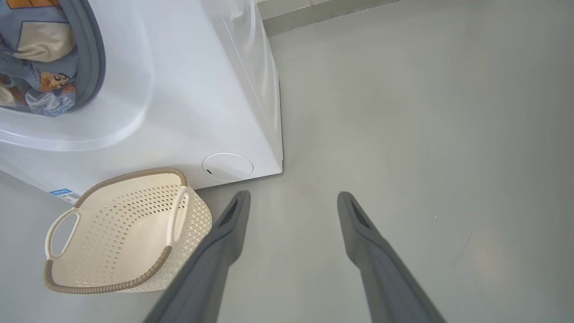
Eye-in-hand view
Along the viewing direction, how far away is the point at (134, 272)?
461 millimetres
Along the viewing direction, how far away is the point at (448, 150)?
435 millimetres
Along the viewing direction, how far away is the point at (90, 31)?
253 millimetres
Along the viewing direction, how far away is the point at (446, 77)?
556 millimetres
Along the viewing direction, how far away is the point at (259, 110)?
388 millimetres
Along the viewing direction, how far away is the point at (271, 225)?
441 millimetres
